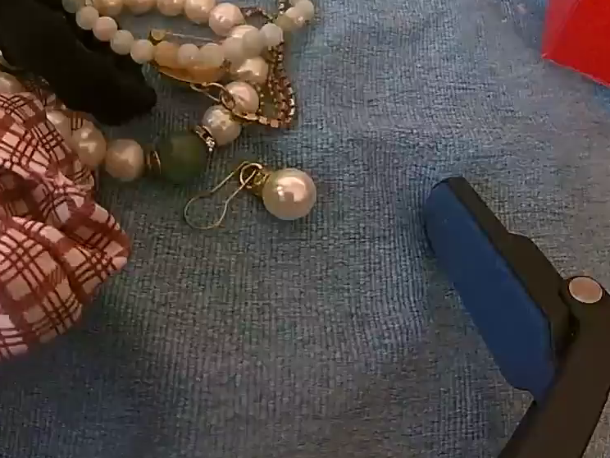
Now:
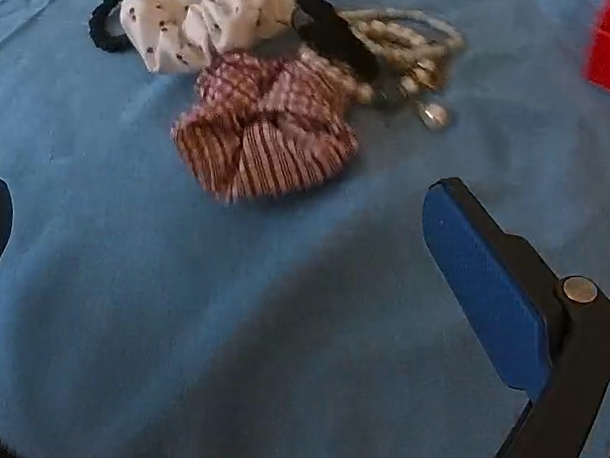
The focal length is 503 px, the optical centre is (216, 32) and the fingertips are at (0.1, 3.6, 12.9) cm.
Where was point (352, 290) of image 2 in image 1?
out of view
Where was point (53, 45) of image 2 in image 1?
out of view
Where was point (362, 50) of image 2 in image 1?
[102, 56]
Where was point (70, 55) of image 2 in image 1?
out of view
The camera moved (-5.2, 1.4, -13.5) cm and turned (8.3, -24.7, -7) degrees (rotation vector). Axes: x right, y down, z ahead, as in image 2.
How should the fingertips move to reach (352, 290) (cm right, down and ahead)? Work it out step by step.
Match in image 1: out of view, so can't triangulate
Depth ≈ 16.5 cm
Right of the camera ≈ 5.1 cm
Down from the camera ≈ 9.6 cm
From the fingertips = (right, down, depth) − fingertips = (5.1, 9.6, 16.5) − (0.1, 3.6, 12.9) = (5.0, 6.0, 3.6) cm
Would closing now pinch that exact spot? no
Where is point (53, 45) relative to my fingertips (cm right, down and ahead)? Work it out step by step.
Match in image 1: out of view, so can't triangulate
Depth ≈ 33.5 cm
Right of the camera ≈ -11.2 cm
Down from the camera ≈ 0.9 cm
From the fingertips = (right, down, depth) − fingertips = (-11.2, 0.9, 33.5) − (0.1, 3.6, 12.9) = (-11.3, -2.7, 20.6) cm
Would closing now pinch that exact spot? no
